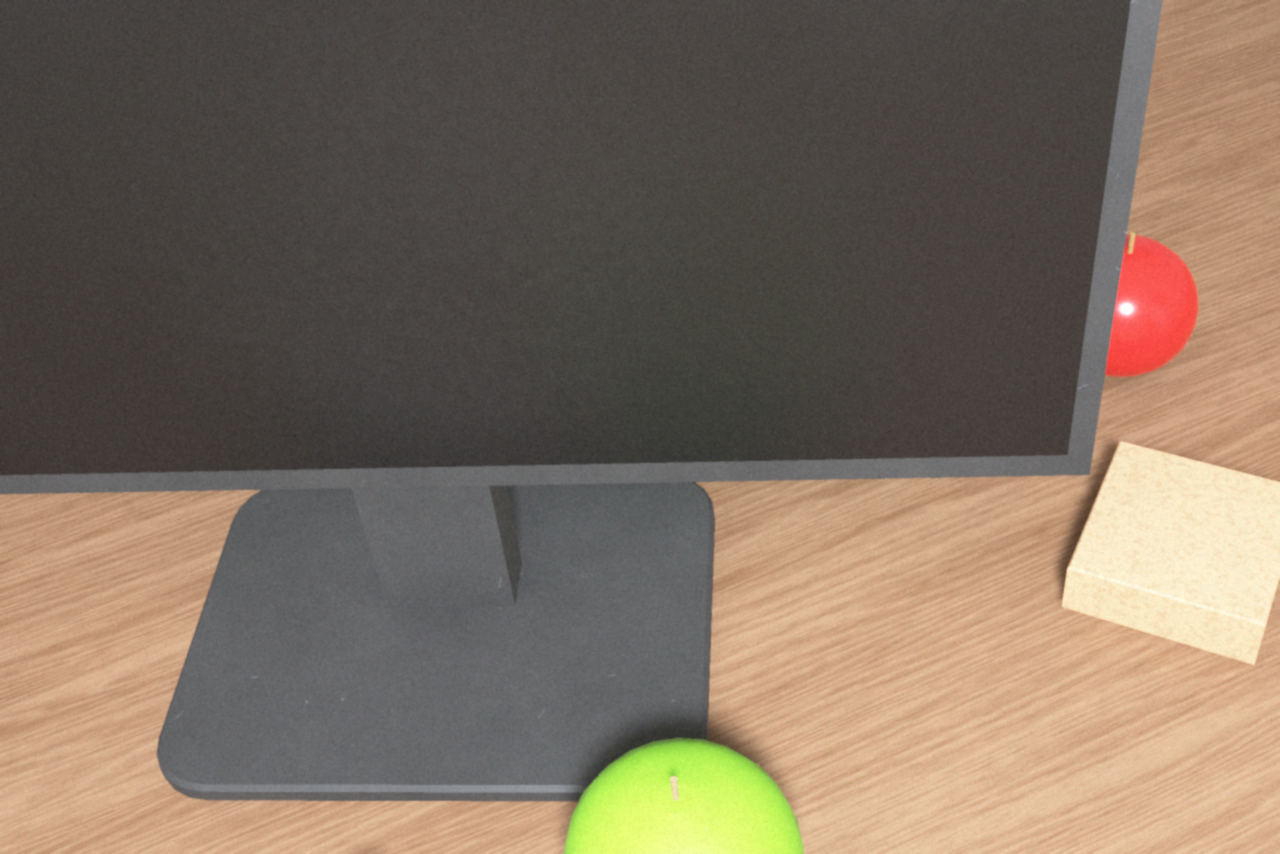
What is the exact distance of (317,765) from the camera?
61.4 centimetres

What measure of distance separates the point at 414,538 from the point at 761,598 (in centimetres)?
14.9

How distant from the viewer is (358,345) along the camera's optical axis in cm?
55.6

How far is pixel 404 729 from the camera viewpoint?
623mm

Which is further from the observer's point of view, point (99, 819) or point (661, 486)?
point (661, 486)

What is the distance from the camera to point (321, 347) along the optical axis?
1.828 ft

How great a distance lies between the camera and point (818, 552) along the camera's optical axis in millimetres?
685

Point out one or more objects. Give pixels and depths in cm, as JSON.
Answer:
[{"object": "box", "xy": [1180, 552], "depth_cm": 63.5}]

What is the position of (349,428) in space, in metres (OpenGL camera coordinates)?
(-0.108, -0.001, -0.584)

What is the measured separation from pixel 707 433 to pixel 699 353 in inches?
1.52

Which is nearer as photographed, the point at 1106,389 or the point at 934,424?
the point at 934,424

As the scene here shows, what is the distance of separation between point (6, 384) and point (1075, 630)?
0.43 metres

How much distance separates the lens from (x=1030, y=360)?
1.778ft

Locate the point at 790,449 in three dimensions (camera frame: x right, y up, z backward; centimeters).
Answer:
(5.5, -0.8, -57.8)

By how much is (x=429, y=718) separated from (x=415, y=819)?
41 millimetres

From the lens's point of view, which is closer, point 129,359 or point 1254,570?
point 129,359

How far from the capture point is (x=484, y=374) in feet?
1.84

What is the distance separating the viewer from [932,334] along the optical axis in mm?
537
